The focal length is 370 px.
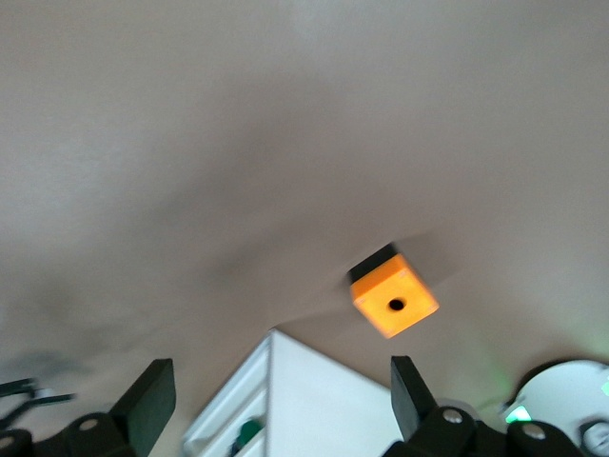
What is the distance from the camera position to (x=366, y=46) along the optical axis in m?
0.366

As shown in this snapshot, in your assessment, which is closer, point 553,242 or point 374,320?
point 374,320

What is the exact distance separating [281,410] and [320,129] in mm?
316

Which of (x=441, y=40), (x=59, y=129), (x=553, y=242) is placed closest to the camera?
(x=441, y=40)

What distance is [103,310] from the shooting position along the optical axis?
0.510 m

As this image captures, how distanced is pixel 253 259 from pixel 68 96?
0.887 feet

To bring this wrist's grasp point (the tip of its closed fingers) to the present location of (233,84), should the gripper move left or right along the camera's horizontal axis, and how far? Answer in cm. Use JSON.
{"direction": "left", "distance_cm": 6.5}

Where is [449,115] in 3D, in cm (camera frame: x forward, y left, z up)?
(39.9, -15.6, 12.5)

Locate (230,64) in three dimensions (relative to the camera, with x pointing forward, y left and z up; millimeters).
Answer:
(371, 77, 168)

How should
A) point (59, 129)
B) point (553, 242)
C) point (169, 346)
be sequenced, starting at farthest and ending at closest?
point (169, 346) → point (553, 242) → point (59, 129)

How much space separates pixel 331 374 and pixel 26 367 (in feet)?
1.523

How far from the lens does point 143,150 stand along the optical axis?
40.9 cm

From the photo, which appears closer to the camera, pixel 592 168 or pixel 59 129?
pixel 59 129

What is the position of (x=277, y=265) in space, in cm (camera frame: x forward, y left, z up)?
(48.2, 3.8, -4.6)

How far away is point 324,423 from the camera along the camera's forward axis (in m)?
0.442

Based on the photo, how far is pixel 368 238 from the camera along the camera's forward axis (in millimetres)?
467

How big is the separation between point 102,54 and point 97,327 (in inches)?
14.36

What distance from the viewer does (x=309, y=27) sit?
35.7cm

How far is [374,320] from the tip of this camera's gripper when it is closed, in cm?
30.4

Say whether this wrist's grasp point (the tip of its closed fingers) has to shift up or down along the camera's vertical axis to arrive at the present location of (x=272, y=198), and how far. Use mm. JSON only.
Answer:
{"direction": "up", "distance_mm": 97}

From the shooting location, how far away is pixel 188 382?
0.579 m

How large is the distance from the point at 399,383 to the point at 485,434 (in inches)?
1.40

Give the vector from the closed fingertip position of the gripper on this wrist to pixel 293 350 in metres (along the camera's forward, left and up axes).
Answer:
(0.350, 0.008, -0.109)

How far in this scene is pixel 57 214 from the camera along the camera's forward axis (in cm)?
44.2

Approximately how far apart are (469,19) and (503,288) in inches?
13.59

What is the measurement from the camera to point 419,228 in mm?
463

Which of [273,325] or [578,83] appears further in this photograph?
[273,325]
